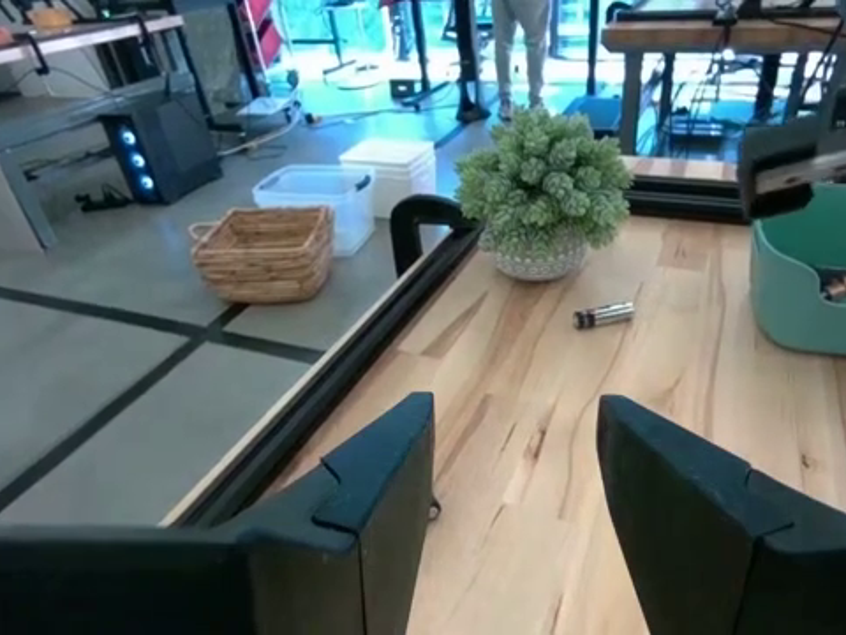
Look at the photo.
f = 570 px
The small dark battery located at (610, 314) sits 46.7 cm from the camera.
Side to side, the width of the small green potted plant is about 13.3 cm.
